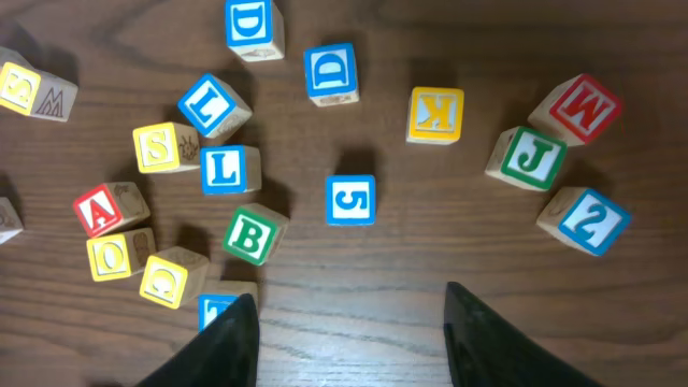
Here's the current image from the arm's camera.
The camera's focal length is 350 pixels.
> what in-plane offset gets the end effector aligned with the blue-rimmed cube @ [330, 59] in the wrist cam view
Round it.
left by 1 centimeter, up by 6 centimeters
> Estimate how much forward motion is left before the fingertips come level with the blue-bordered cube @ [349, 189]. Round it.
12 centimeters
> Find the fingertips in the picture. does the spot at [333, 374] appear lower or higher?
lower
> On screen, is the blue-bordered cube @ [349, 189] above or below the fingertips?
above
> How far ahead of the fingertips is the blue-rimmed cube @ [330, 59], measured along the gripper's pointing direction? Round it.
15 centimeters
